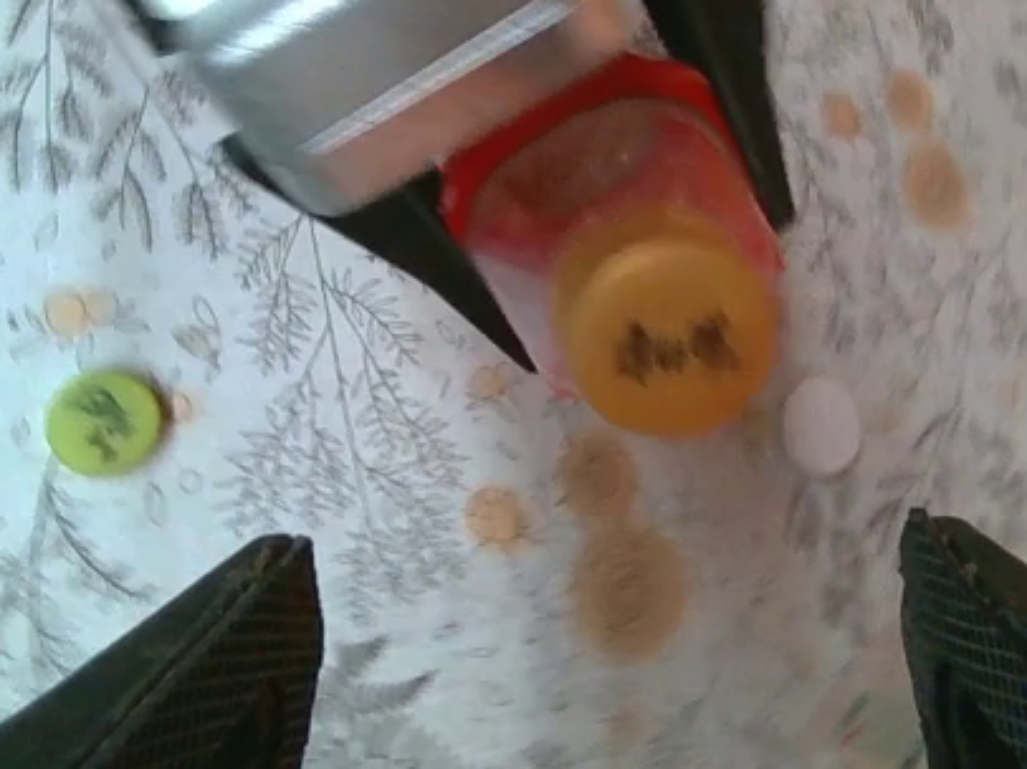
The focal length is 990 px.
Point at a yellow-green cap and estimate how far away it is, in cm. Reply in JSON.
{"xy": [107, 421], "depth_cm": 27.7}
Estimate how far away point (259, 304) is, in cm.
30.9
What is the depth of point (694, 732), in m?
0.342
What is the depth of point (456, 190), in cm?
17.6
